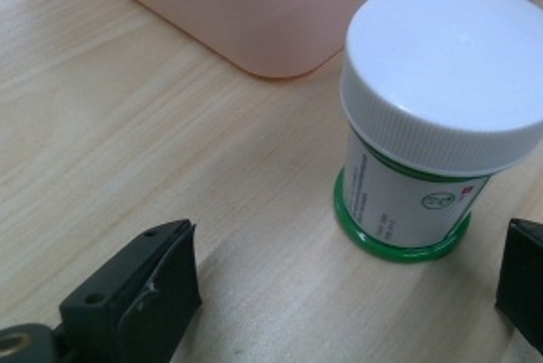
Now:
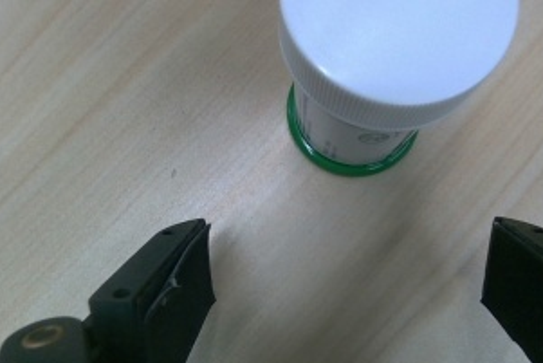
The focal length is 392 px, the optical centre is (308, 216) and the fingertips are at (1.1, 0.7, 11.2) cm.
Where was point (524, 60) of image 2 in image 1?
out of view
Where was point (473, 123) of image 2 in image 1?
[524, 209]
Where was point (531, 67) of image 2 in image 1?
out of view
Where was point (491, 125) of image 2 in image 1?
out of view
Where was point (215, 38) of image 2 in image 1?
[262, 141]
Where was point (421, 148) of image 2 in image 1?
[476, 235]
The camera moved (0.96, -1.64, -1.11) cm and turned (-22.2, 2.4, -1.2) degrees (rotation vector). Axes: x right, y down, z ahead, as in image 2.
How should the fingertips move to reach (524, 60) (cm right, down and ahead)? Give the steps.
Match in image 1: out of view, so can't triangulate
Depth by eye ≈ 12.3 cm
Right of the camera = (x − centre x) × depth ÷ focal length = (524 − 308) × 12.3 ÷ 392 = 6.8 cm
Down from the camera = (y − centre y) × depth ÷ focal length = (60 − 216) × 12.3 ÷ 392 = -4.9 cm
Offset = (right, down, depth) − fingertips = (6.8, -4.9, 12.3) − (1.1, 0.7, 11.2) = (5.7, -5.6, 1.1) cm
Would the fingertips close on that exact spot? no
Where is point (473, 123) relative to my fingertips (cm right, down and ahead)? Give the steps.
Match in image 1: (524, 209)
Lens distortion: small
Corrected for the turn = (524, 209) rotated by (22.2, -2.4, 1.2) degrees = (522, 55)
Shift in y = 55 − 123 = -68 px
Pixels from centre = 55 − 216 = -161 px
Depth = (focal length × move down − pixels from centre × move ahead) ÷ shift = (392 × (-1.64) − (-161) × (-1.11)) ÷ (-68) = (-642.88 − 178.71) ÷ (-68) = -821.59 ÷ (-68) = 12.1 cm
Right of the camera = (x − centre x) × depth ÷ focal length = (473 − 308) × 12.1 ÷ 392 = 5.1 cm
Down from the camera = (y − centre y) × depth ÷ focal length = (123 − 216) × 12.1 ÷ 392 = -2.9 cm
Offset = (right, down, depth) − fingertips = (5.1, -2.9, 12.1) − (1.1, 0.7, 11.2) = (4.0, -3.6, 0.9) cm
Would the fingertips close on that exact spot? no
